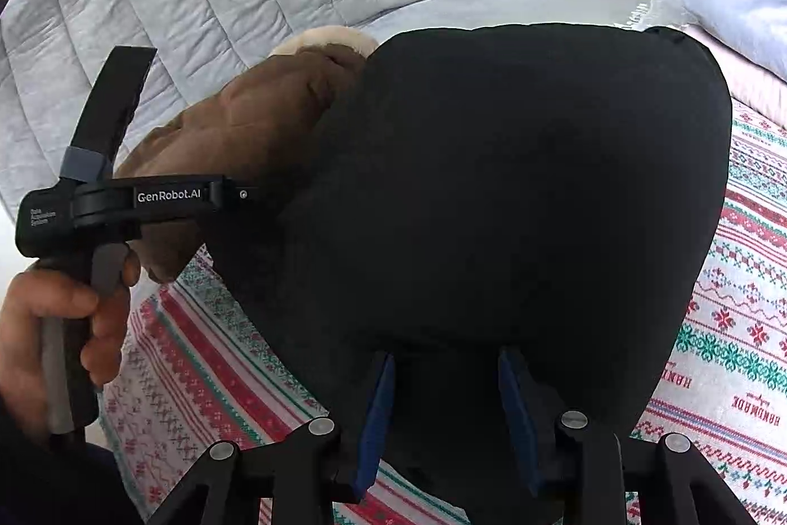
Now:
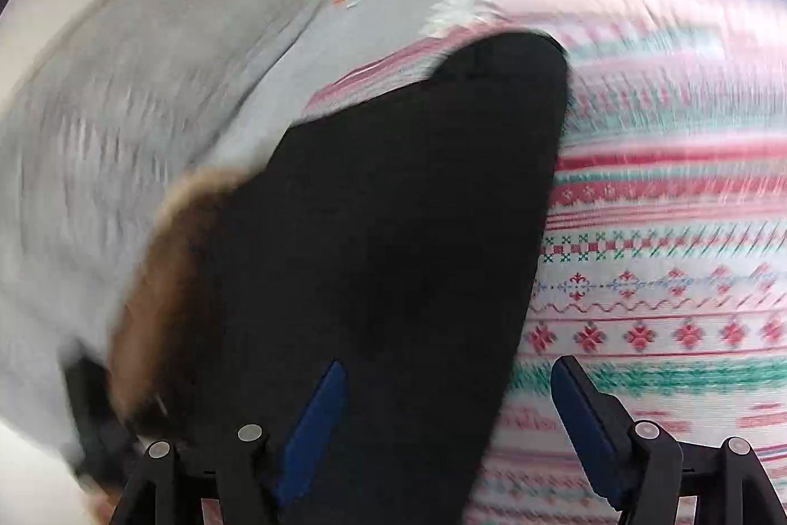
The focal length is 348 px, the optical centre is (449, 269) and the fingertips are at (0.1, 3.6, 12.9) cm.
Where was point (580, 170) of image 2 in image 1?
[730, 199]
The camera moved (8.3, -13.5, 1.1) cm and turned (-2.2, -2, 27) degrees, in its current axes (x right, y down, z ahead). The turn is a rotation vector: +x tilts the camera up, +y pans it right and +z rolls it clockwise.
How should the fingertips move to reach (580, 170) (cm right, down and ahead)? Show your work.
Match in image 1: (730, 199)
Lens distortion: too large to triangulate
Depth ≈ 22.5 cm
Right of the camera ≈ 9.2 cm
Down from the camera ≈ -6.9 cm
From the fingertips = (right, down, depth) - fingertips = (9.2, -6.9, 22.5) - (0.1, 3.6, 12.9) = (9.1, -10.5, 9.6) cm
Between the fingers? no
